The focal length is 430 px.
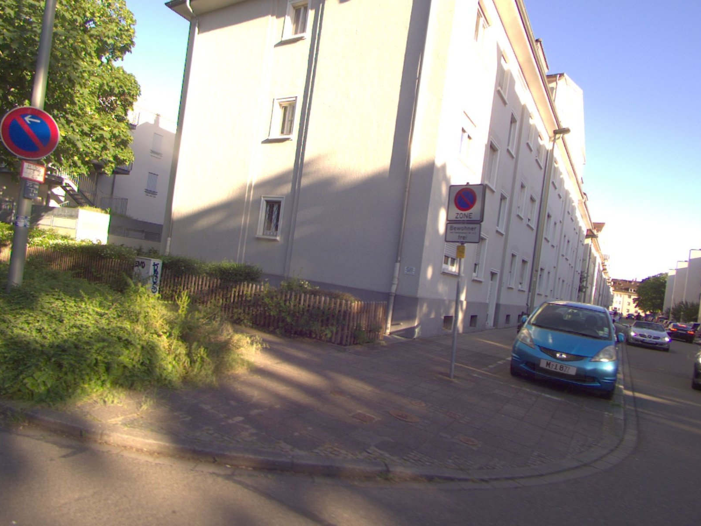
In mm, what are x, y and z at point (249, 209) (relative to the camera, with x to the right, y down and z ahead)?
(-3286, -1664, 14170)

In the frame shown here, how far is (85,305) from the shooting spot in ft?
17.5

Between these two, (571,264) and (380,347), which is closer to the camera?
(380,347)

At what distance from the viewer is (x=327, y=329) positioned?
814 centimetres

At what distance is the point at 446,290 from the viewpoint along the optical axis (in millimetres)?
12359

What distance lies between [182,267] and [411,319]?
5.72m

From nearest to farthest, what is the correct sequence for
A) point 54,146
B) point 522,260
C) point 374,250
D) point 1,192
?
point 54,146, point 374,250, point 522,260, point 1,192

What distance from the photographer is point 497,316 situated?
18.0 m

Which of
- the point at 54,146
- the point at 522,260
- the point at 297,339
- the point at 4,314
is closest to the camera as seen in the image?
the point at 4,314

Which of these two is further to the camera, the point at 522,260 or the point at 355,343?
the point at 522,260

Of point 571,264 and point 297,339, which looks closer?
point 297,339

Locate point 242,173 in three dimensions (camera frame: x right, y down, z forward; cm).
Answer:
(-356, -283, 1439)

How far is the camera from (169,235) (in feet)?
52.4

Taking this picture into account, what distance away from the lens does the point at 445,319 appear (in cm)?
1311

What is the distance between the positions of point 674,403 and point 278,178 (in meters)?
11.2

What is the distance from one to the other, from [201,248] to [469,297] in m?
9.34

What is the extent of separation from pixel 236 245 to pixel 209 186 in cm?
258

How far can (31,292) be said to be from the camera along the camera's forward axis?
4523 millimetres

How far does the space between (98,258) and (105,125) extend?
4.56m

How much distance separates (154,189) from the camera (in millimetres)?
33399

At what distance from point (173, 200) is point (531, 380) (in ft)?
44.3

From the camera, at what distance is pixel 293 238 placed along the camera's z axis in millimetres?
13045

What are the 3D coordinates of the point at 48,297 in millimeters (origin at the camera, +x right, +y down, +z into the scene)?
(-3581, 400, 5122)
